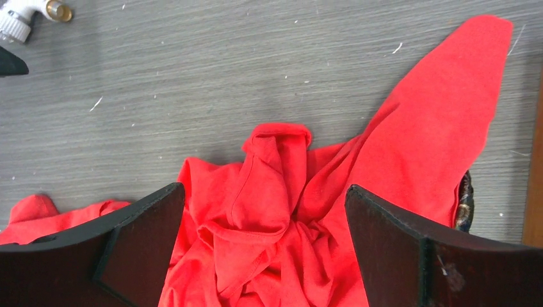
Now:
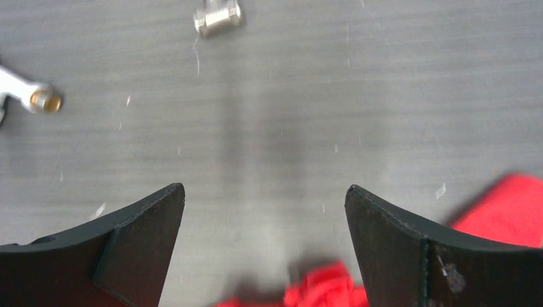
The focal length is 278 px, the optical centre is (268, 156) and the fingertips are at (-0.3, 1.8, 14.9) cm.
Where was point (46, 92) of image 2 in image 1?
[59, 2]
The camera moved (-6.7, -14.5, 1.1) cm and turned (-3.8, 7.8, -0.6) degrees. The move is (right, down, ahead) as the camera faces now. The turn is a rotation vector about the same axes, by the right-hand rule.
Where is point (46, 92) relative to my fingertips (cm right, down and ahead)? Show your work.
Same point in image 1: (59, 2)
Lens distortion: small
Corrected for the turn = (59, 2) rotated by (3.8, -7.8, 0.6) degrees = (-17, -48)
Parallax in y = -48 - 92 = -140 px
Pixels from centre = -48 - 156 = -204 px
Depth = (focal length · move down - pixels from centre · move ahead) / parallax = (278 · (-14.5) - (-204) · 1.1) / (-140) = (-4031 - (-224.4)) / (-140) = -3806.6 / (-140) = 27.2 cm
Right of the camera ≈ -22.0 cm
Down from the camera ≈ -6.4 cm
From the fingertips = (right, down, depth) - fingertips = (-22.0, -6.4, 27.2) - (-0.3, 1.8, 14.9) = (-21.7, -8.2, 12.3) cm
Between the fingers? no
